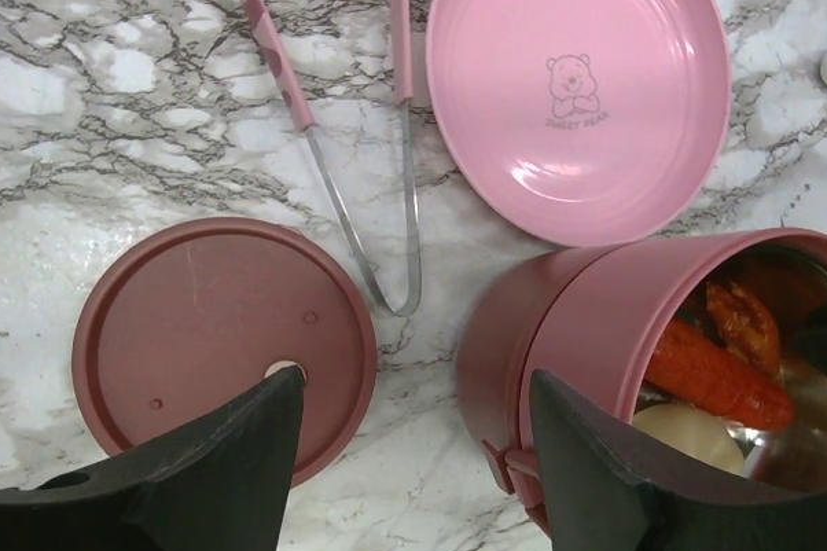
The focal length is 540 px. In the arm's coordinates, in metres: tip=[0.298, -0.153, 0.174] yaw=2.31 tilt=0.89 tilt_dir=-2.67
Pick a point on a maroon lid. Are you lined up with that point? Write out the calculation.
Maroon lid: at (217, 300)
Where the gripper would land, going straight down: (342, 341)
Offset right in the picture ≈ -0.063 m
Offset up in the picture ≈ 0.023 m
Picture right, in the arm's axes = (cos(yaw), sin(yaw)) = (cos(2.31), sin(2.31)) = (-0.674, 0.739)
Picture up, in the arm's axes = (-sin(yaw), cos(yaw)) = (-0.739, -0.674)
Move = offset right × picture right + offset up × picture up = -0.063 × (-0.674, 0.739) + 0.023 × (-0.739, -0.674) = (0.025, -0.062) m
Target = tip + move = (0.298, -0.153) + (0.025, -0.062) = (0.323, -0.215) m
Length of the move = √(0.025² + (-0.062)²) = 0.067 m
Lined up (within 0.02 m)? 0.067 ≥ 0.02, so no
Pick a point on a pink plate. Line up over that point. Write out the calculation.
Pink plate: at (580, 90)
Where the gripper would land, going straight down: (342, 341)
Offset right in the picture ≈ 0.147 m
Offset up in the picture ≈ 0.151 m
Picture right, in the arm's axes = (cos(yaw), sin(yaw)) = (cos(2.31), sin(2.31)) = (-0.674, 0.739)
Picture up, in the arm's axes = (-sin(yaw), cos(yaw)) = (-0.739, -0.674)
Move = offset right × picture right + offset up × picture up = 0.147 × (-0.674, 0.739) + 0.151 × (-0.739, -0.674) = (-0.211, 0.007) m
Target = tip + move = (0.298, -0.153) + (-0.211, 0.007) = (0.087, -0.146) m
Length of the move = √((-0.211)² + 0.007²) = 0.211 m
Lined up already (within 0.02 m)? 0.211 ≥ 0.02, so no
